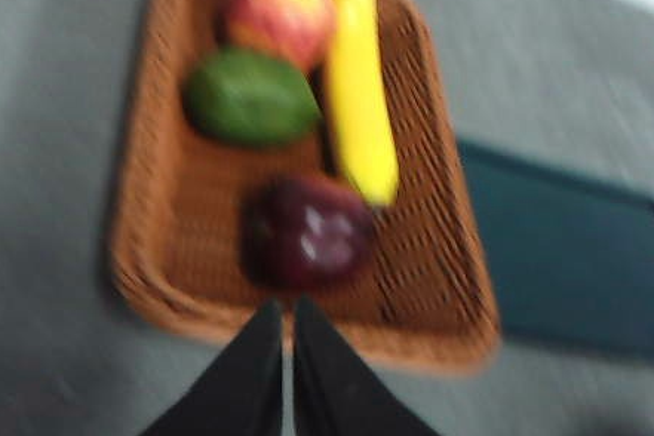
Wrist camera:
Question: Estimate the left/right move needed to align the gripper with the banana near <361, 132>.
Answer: right by 4.2 centimetres

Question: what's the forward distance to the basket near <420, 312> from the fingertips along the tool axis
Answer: about 20.8 centimetres

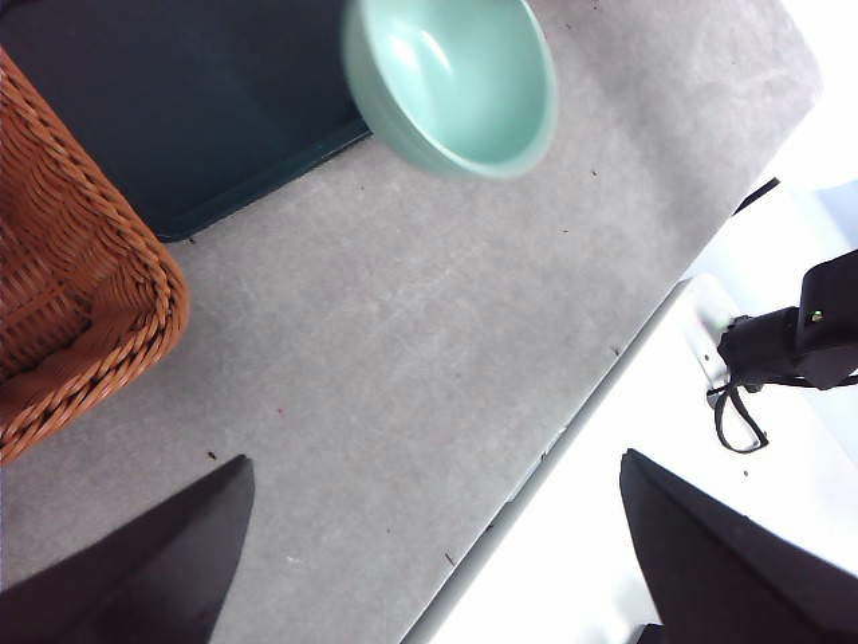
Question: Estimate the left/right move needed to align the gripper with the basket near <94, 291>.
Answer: left by 17.1 centimetres

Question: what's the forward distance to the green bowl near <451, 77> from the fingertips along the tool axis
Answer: about 38.5 centimetres

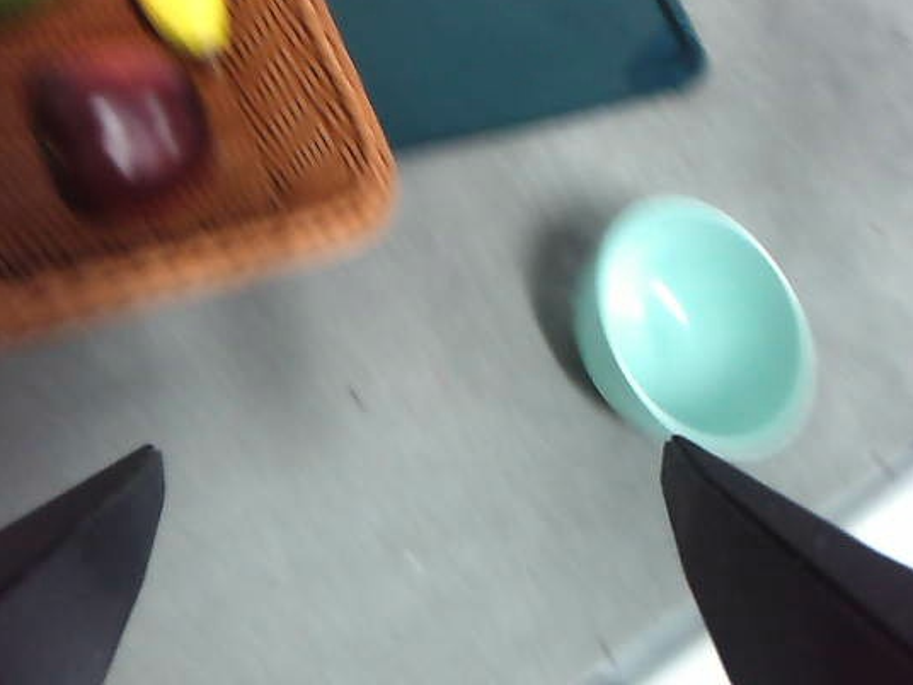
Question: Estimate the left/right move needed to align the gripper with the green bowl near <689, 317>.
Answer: right by 14.8 centimetres

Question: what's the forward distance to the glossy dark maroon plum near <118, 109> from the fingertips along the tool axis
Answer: about 18.4 centimetres

